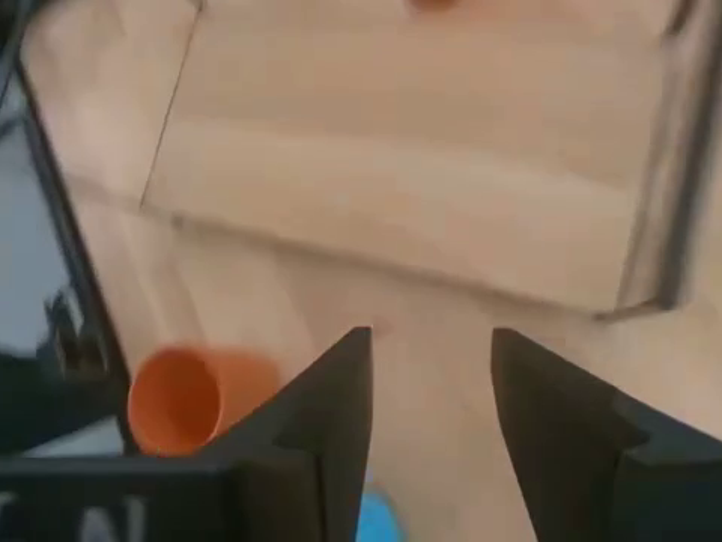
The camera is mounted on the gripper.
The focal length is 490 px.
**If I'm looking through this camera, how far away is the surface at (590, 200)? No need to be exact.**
approx. 0.33 m

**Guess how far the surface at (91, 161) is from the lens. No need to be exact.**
approx. 0.54 m

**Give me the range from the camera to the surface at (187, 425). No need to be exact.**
approx. 0.38 m

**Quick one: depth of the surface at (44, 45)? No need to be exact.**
approx. 0.59 m

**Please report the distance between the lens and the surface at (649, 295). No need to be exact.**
approx. 0.32 m

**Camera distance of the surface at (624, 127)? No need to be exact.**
approx. 0.32 m

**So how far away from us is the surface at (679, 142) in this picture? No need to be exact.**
approx. 0.34 m

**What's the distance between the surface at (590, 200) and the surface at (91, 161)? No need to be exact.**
approx. 0.50 m

